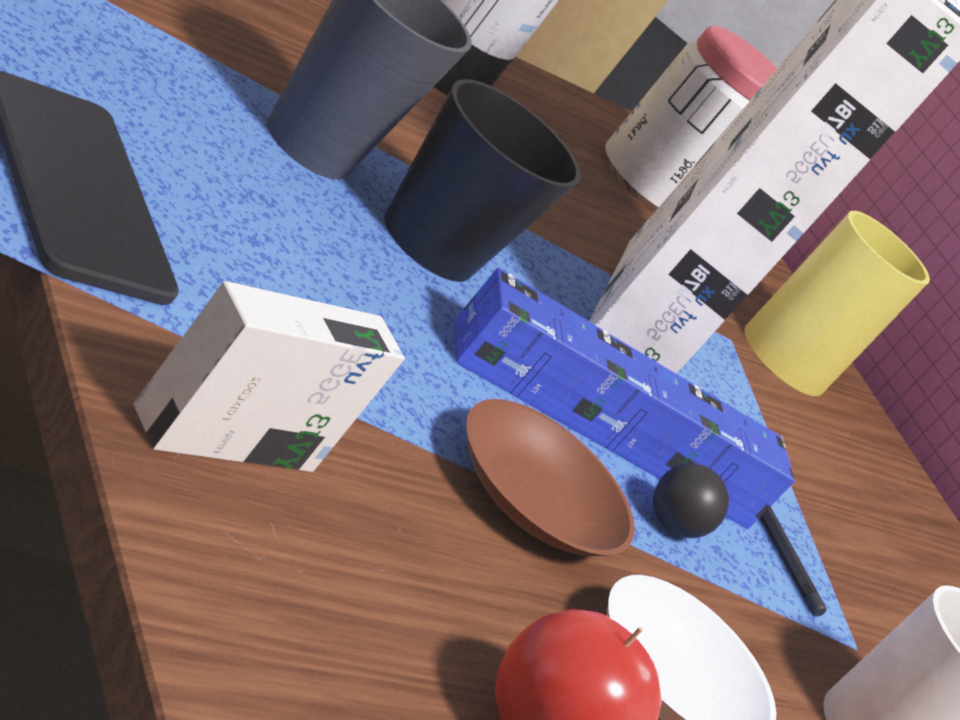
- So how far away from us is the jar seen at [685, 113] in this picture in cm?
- The depth at the jar seen at [685, 113] is 131.9 cm.
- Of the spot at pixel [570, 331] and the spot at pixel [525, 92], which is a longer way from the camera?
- For the spot at pixel [570, 331] versus the spot at pixel [525, 92], the deeper object is the spot at pixel [525, 92].
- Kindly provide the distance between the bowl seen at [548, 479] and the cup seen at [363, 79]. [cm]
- The distance from the bowl seen at [548, 479] to the cup seen at [363, 79] is 24.2 cm.
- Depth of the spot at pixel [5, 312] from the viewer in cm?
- The camera sees the spot at pixel [5, 312] at a depth of 164.9 cm.
